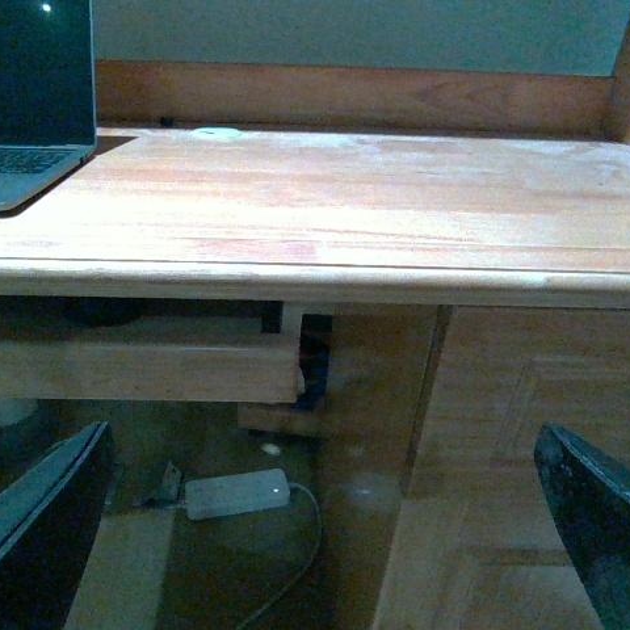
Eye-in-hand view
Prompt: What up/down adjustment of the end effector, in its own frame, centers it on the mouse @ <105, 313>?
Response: down: 3.7 in

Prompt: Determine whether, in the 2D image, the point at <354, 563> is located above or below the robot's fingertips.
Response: below

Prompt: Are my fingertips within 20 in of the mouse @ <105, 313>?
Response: yes

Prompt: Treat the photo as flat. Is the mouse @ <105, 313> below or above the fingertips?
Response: above

